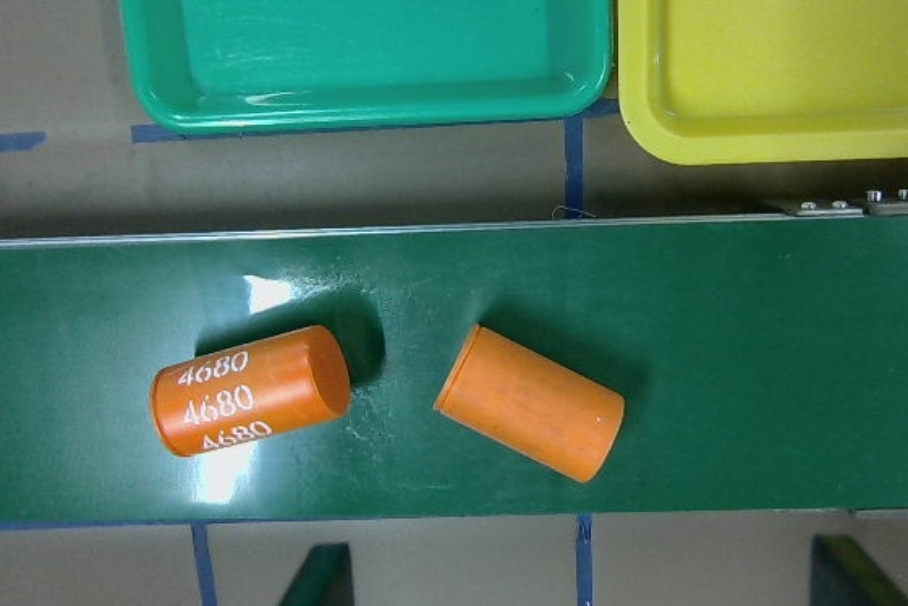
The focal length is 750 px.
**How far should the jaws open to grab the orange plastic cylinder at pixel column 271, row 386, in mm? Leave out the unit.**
44

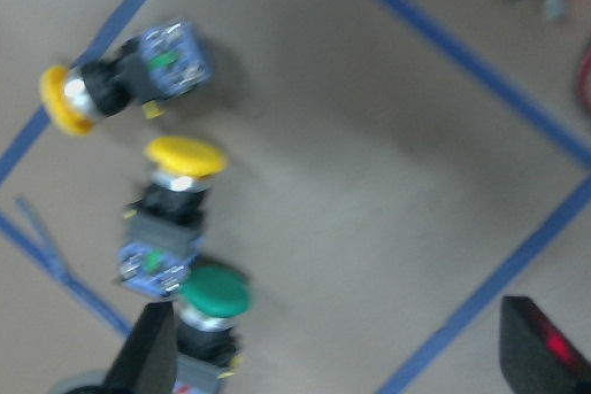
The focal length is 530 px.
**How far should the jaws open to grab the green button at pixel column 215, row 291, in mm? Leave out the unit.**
35

